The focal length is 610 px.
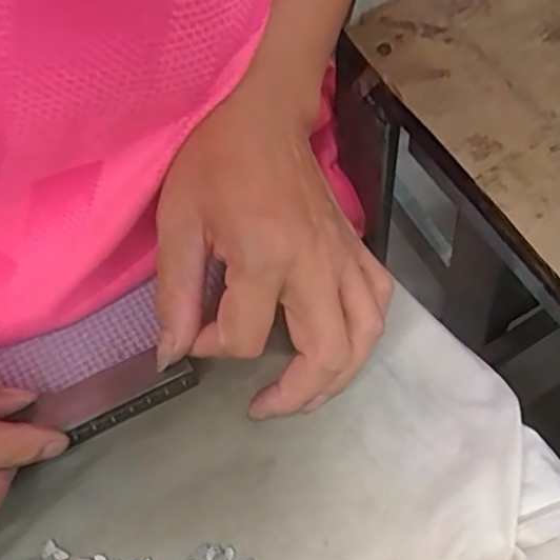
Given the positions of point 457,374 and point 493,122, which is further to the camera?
point 493,122

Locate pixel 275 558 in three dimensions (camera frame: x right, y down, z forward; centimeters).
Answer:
(-0.2, 11.1, 23.3)

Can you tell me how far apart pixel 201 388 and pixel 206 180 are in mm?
91

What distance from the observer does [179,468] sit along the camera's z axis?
25.7cm

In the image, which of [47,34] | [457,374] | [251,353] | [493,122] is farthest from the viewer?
[493,122]

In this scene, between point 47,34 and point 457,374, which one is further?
point 457,374

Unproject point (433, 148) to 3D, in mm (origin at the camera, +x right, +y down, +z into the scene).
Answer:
(76, -62, 305)

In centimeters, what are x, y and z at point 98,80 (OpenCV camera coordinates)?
(-5.8, -6.4, 23.3)

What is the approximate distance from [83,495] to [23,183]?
0.124 m

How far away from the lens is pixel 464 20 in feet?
1.124

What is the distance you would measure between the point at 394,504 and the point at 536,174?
0.550 ft

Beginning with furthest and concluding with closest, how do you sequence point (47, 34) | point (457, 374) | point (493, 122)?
point (493, 122) → point (457, 374) → point (47, 34)

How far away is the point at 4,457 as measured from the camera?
229mm

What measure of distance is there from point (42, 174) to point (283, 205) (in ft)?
0.304

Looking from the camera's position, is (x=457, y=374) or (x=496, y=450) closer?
(x=496, y=450)

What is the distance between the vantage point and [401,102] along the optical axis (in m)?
0.319

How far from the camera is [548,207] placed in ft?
0.903

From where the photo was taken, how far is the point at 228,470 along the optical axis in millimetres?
255

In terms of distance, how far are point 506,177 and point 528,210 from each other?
0.066 ft

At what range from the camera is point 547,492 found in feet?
0.780

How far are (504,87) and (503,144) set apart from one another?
0.036 meters

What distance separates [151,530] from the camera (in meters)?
0.244

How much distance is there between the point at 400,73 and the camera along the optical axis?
327 mm
